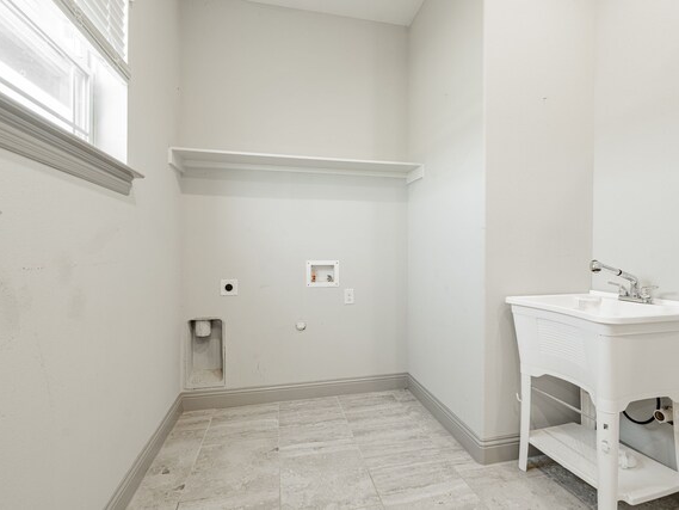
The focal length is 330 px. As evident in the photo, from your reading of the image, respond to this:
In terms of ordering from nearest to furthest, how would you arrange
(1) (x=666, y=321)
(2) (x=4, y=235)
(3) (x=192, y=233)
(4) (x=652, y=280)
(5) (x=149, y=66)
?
(2) (x=4, y=235) → (1) (x=666, y=321) → (4) (x=652, y=280) → (5) (x=149, y=66) → (3) (x=192, y=233)

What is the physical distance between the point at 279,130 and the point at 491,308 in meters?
1.85

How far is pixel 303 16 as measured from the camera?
2421 mm

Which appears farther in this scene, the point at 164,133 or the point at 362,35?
the point at 362,35

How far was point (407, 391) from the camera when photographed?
2518 mm

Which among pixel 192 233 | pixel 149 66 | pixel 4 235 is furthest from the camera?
pixel 192 233

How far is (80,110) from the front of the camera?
52.8 inches

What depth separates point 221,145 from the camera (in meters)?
2.32

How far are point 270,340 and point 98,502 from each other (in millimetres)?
1264

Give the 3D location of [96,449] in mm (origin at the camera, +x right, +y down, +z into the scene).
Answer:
(-849, 682, 1193)

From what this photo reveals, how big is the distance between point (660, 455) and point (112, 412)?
2.34m

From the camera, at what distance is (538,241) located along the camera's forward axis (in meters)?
1.67

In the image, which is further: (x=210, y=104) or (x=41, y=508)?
(x=210, y=104)

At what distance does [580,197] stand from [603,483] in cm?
132

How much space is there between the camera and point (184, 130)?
228 cm

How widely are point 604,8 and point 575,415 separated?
7.14 ft

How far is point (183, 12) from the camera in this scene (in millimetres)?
2275

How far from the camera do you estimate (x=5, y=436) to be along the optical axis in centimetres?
81

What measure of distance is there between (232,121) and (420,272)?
5.62ft

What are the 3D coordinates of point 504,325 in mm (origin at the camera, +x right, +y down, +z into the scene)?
(848, 361, 1636)

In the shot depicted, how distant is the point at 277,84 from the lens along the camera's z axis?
94.3 inches

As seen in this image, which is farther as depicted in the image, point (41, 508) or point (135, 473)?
point (135, 473)

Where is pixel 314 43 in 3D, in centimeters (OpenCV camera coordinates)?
(-18, -157, 244)
